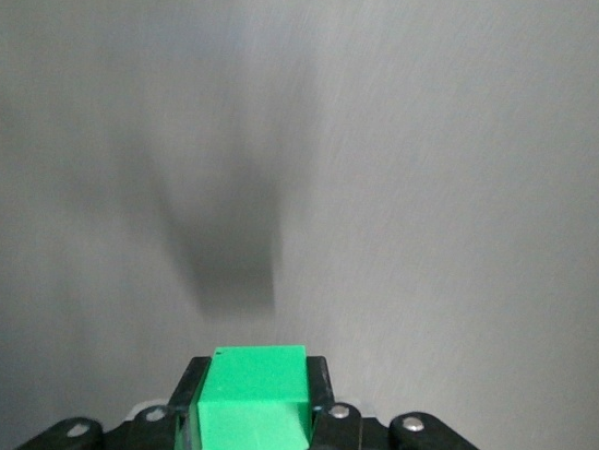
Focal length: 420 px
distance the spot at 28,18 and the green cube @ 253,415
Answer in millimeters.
169
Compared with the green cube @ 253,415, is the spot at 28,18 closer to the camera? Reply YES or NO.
NO
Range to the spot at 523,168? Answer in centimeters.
19.1
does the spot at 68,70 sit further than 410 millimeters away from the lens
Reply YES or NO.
NO
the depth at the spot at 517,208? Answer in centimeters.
19.5
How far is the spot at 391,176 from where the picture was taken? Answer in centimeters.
18.8
